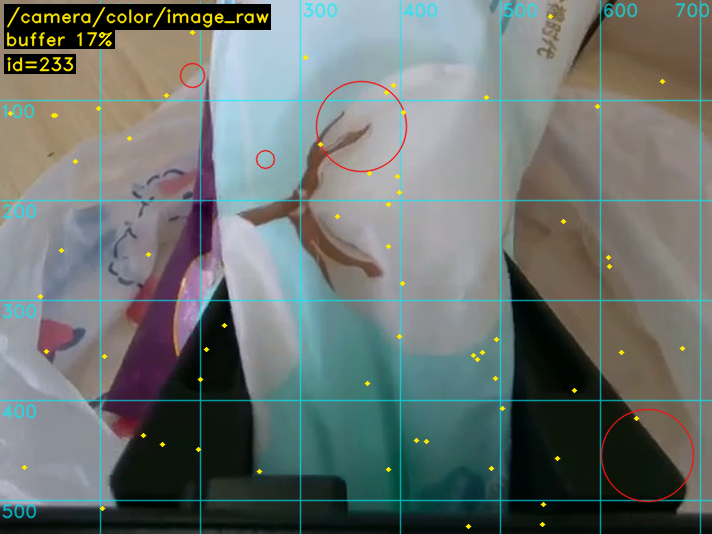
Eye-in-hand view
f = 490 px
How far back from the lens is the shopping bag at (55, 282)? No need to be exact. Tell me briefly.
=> Around 193 mm.
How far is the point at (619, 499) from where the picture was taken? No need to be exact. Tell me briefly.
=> Looks like 65 mm.
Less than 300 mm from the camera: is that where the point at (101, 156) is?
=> yep
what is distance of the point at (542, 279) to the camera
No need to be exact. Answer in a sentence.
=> That's 238 mm.
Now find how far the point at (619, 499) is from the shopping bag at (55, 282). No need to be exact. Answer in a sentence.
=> They're about 205 mm apart.
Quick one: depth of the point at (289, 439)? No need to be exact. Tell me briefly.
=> Estimated at 77 mm.
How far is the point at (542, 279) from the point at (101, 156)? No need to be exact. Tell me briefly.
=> Close to 220 mm.
